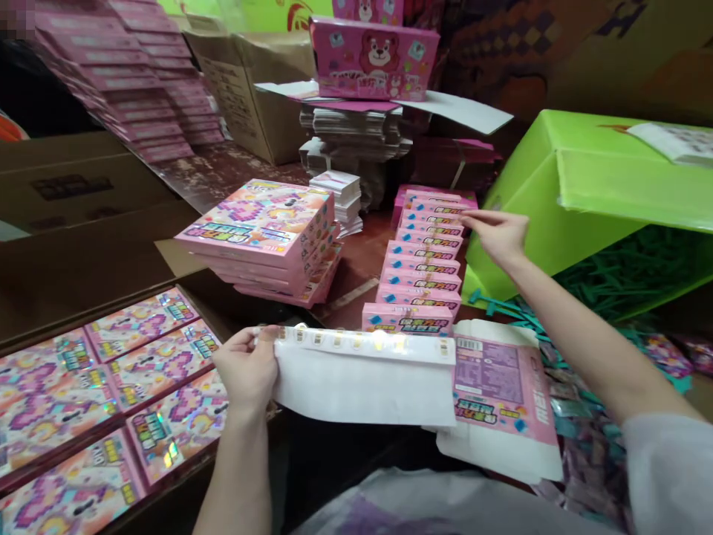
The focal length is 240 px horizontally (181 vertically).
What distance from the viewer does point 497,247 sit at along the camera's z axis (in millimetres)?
305

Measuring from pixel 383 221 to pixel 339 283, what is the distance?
325 millimetres

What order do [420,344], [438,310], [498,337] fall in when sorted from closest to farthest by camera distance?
[420,344]
[438,310]
[498,337]

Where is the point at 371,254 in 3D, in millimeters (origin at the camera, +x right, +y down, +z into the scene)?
(43, -46, 646)

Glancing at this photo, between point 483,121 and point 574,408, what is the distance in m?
0.73

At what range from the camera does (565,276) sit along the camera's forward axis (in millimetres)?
528

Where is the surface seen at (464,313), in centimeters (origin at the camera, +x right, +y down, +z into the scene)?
(25.0, 14.0, 52.7)

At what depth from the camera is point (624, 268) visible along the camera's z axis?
1.662ft

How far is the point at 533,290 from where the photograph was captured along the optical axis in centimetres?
28.7

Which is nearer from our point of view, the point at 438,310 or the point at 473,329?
the point at 438,310

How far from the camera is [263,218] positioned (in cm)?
31.1

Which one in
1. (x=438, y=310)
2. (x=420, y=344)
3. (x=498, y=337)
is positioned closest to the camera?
(x=420, y=344)

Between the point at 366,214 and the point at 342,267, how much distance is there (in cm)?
27.3

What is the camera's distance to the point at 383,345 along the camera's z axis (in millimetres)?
257

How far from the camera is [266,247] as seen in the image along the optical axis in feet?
0.91

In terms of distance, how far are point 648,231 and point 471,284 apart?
1.290 ft

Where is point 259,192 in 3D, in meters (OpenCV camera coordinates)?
(-0.139, -0.145, 0.353)

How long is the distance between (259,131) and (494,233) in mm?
949

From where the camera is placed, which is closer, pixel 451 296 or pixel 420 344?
pixel 420 344

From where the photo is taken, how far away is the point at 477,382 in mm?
399

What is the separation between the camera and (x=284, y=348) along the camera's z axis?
28.6cm

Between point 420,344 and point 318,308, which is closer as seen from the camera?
point 420,344

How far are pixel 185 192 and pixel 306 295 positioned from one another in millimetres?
769
